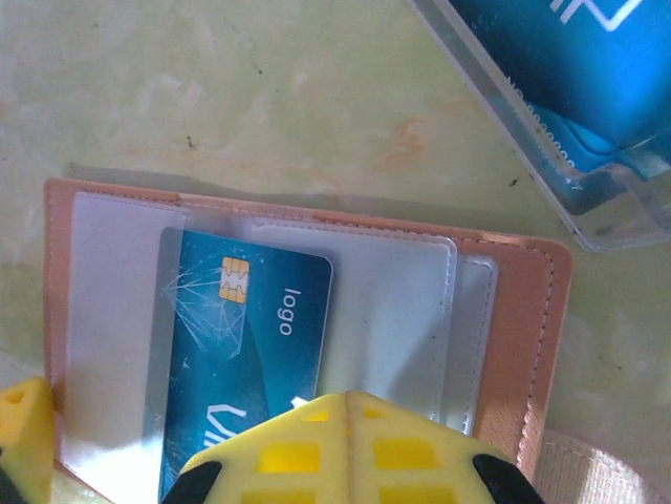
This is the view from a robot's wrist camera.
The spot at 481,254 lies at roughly 3.7 in from the camera.
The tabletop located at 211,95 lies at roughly 4.7 in from the camera.
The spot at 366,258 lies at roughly 4.1 in from the camera.
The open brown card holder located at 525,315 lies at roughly 3.6 in from the camera.
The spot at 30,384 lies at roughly 5.4 in from the camera.
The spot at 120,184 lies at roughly 5.3 in from the camera.
